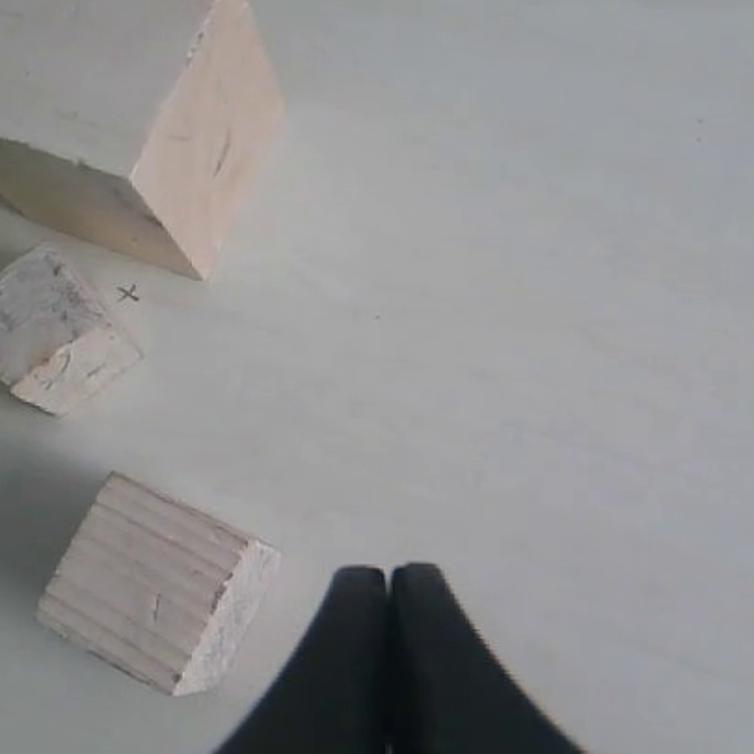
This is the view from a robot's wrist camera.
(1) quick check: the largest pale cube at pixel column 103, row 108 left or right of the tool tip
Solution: Left.
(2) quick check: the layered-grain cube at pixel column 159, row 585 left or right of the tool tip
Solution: Left.
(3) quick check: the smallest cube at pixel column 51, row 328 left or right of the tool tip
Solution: Left.
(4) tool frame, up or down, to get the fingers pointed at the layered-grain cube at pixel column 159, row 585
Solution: Down.
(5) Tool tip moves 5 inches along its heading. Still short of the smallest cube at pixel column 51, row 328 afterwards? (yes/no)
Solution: Yes.
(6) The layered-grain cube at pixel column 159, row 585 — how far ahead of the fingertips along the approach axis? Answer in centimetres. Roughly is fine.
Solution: 13 centimetres.
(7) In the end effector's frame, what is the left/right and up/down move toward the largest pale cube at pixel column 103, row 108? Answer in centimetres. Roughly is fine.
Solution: Left by 8 centimetres, up by 5 centimetres.
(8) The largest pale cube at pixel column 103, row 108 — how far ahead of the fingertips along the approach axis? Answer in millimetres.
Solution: 191 millimetres.
